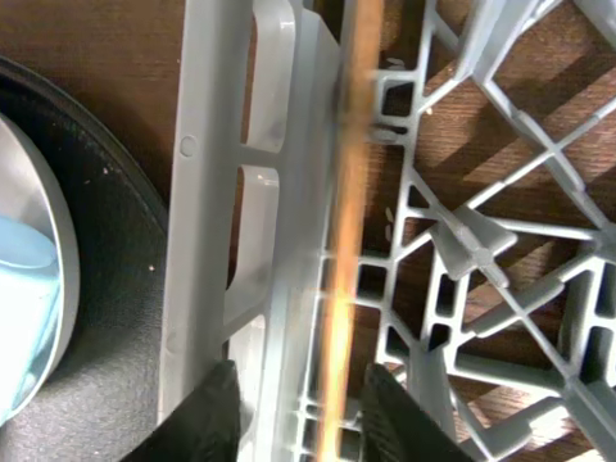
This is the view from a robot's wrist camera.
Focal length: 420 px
Input: Estimate how far from the lens the blurred chopstick at 344,231 is.
Options: 7.3 cm | 32.2 cm | 3.5 cm | 15.3 cm
Output: 15.3 cm
Input: please estimate depth for point 318,175
Options: 23.6 cm | 13.7 cm
Output: 13.7 cm
Input: In this picture, how far from the camera is point 556,421?
Options: 7.3 cm | 16.1 cm | 3.3 cm
Output: 16.1 cm
Input: Under 9 cm from the camera, point 209,433?
Options: No | Yes
Output: Yes
Input: Where along the depth axis is point 502,145, counting from the camera?
Options: 7.5 cm | 15.3 cm
Output: 15.3 cm
Input: So how far away from us is point 85,338 in this picture?
Options: 21.4 cm | 38.6 cm | 11.9 cm
Output: 21.4 cm
